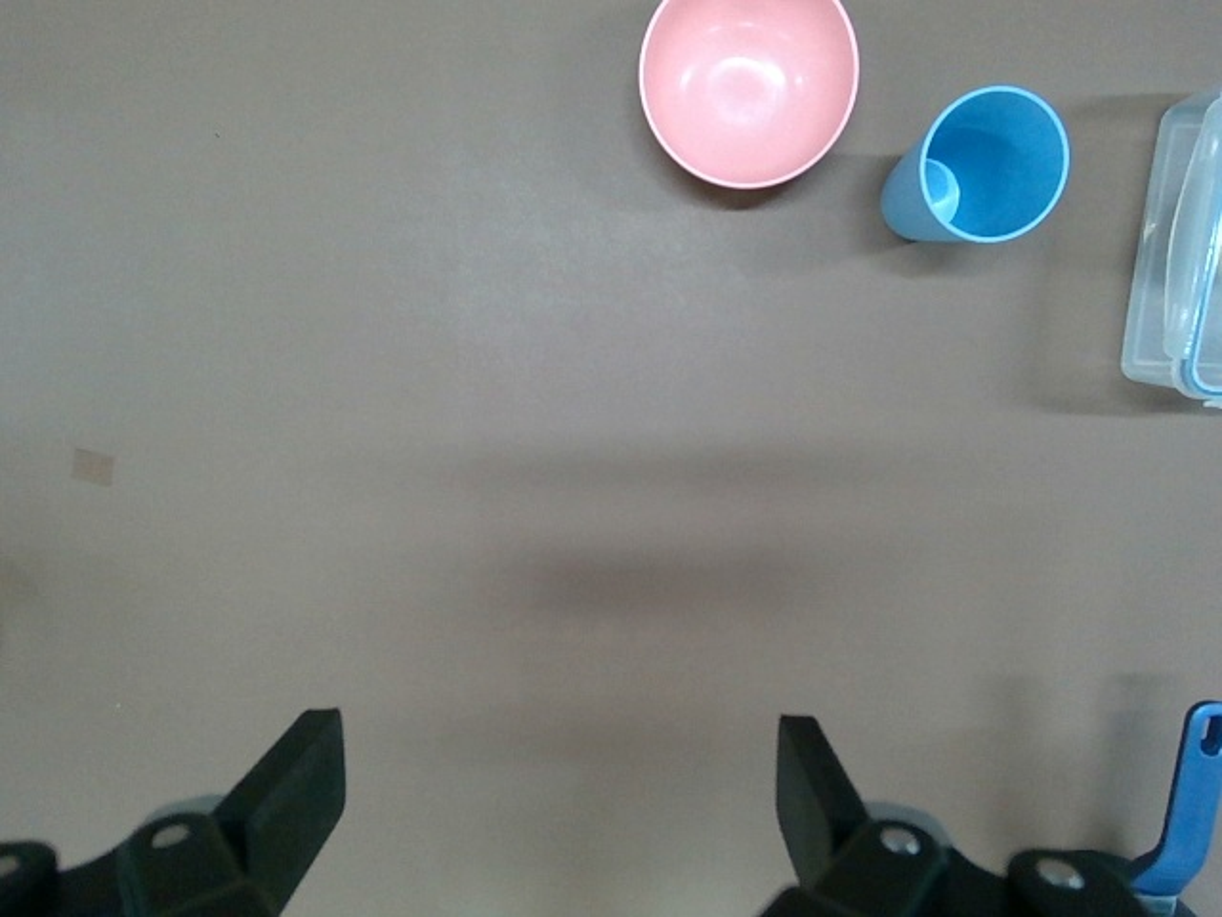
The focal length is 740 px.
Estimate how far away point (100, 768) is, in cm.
59.3
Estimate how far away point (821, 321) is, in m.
0.526
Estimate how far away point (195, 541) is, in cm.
55.9
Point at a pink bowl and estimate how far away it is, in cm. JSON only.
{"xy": [749, 81], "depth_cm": 48.8}
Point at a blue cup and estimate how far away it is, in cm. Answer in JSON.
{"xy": [986, 172], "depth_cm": 47.3}
